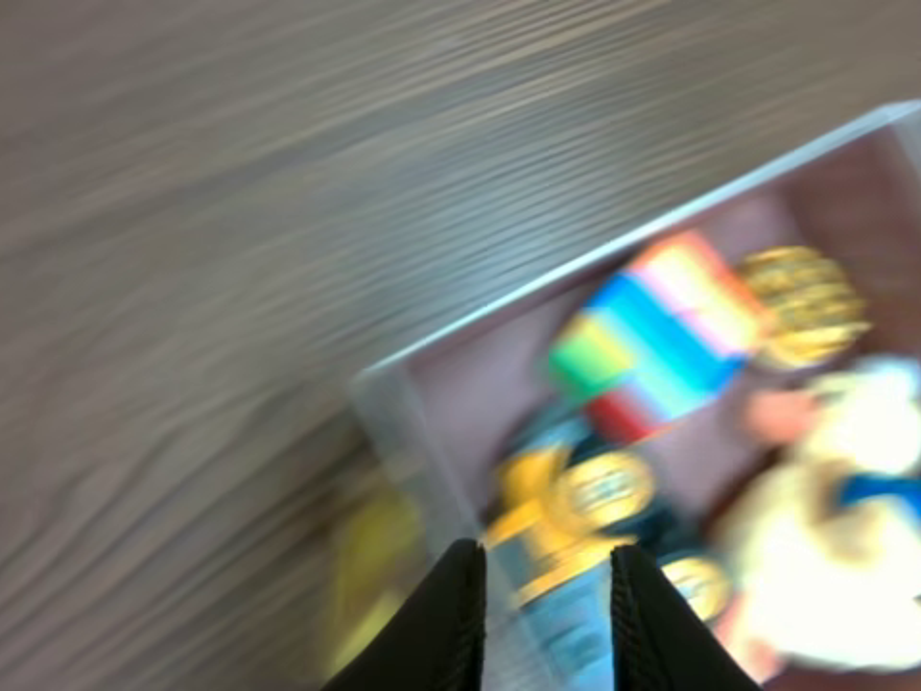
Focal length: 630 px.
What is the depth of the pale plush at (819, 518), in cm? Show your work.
Real span ≈ 6.9 cm
Edges: (721, 525), (913, 513)
Apparent span = sqrt((913 - 721)^2 + (525 - 513)^2) = 192 px
Distance = focal length * real span / apparent span = 630 * 6.9 / 192 = 22.6 cm
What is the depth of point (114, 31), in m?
0.246
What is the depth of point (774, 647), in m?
0.231
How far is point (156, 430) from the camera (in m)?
0.238
